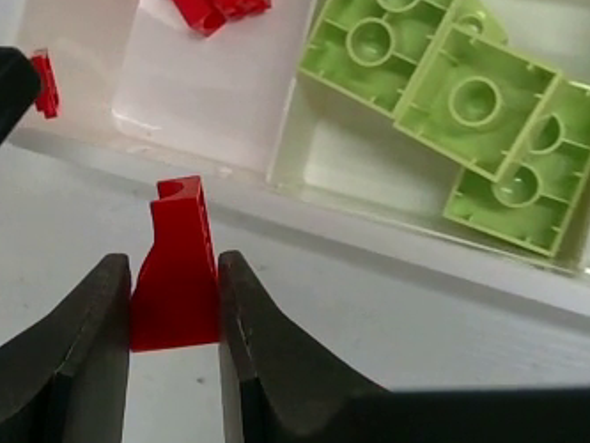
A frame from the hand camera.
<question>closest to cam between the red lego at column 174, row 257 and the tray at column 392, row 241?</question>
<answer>the red lego</answer>
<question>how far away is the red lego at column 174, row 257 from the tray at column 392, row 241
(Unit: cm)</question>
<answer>6.1 cm</answer>
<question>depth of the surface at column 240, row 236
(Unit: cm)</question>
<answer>25.5 cm</answer>
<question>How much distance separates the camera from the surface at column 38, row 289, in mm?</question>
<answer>278 mm</answer>
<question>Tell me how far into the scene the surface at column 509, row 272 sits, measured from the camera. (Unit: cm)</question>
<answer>17.2 cm</answer>
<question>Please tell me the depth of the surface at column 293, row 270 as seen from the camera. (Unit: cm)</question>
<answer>25.0 cm</answer>
